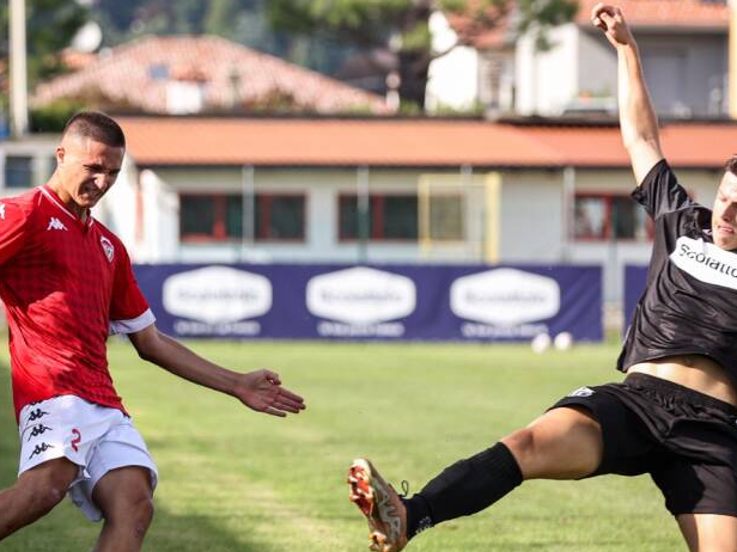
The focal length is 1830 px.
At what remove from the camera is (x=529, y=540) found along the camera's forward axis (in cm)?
988

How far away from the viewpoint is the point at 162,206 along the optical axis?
135 ft

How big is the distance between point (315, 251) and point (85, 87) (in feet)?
122

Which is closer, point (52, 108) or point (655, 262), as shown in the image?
point (655, 262)

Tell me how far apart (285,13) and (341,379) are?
36.5 metres

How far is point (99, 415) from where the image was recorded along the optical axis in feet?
21.4

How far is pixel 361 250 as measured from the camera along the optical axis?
123 ft

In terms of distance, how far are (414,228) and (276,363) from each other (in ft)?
54.8

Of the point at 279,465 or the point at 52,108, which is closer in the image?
the point at 279,465

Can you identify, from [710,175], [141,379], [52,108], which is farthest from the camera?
[52,108]

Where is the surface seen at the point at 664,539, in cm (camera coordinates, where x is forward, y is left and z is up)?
(989, -159, -142)

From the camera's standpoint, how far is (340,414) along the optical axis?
17.9 m

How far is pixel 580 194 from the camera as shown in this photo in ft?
136

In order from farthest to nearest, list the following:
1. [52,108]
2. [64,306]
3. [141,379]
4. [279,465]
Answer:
[52,108]
[141,379]
[279,465]
[64,306]

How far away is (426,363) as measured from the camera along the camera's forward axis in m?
25.8

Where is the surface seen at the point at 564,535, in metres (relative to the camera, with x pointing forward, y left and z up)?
(10.06, -1.07, -1.43)

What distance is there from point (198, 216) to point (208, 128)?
2.66 meters

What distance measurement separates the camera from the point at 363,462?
611cm

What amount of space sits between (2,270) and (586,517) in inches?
208

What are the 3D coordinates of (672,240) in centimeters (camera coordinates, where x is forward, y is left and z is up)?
(693, -114, 13)

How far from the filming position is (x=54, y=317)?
6.47 meters

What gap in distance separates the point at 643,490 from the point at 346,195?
29885 mm

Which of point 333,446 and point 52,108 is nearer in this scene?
point 333,446
